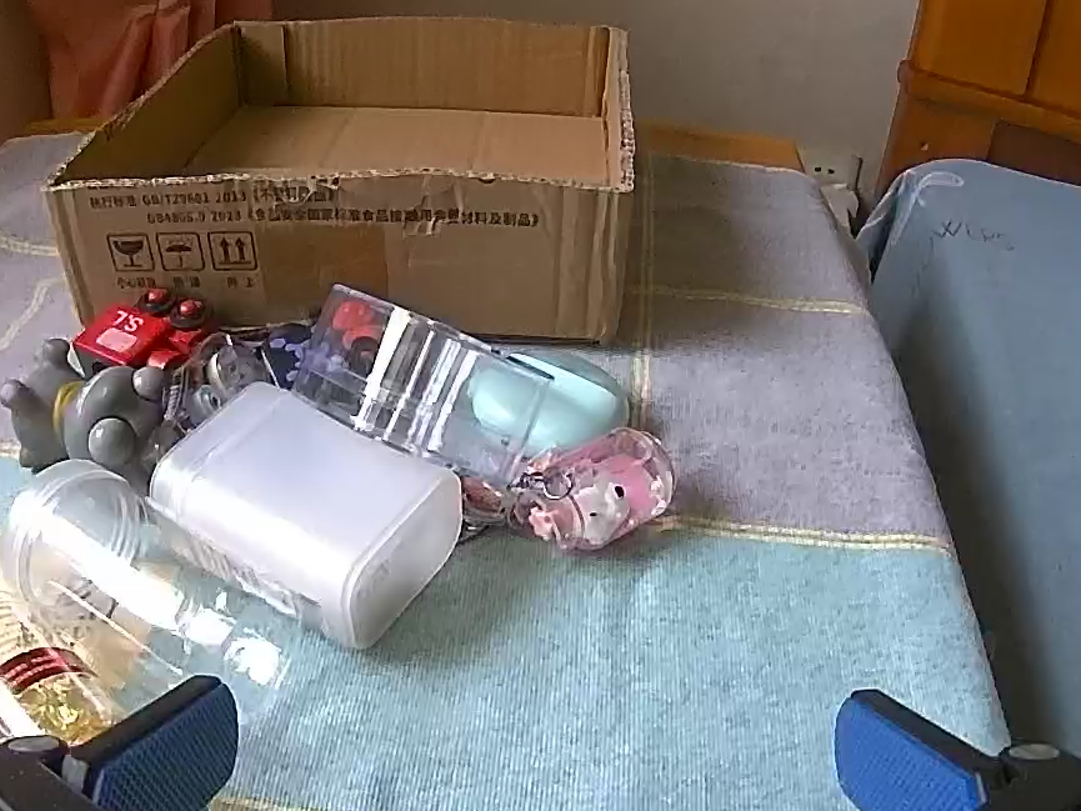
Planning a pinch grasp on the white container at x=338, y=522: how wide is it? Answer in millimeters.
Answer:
59 mm
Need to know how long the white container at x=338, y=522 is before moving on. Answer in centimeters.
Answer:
9.2 cm
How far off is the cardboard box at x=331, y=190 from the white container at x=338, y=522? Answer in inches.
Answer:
5.9 in
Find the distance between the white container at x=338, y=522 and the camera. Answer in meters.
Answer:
0.268 m
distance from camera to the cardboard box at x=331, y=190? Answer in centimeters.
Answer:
34.9 cm
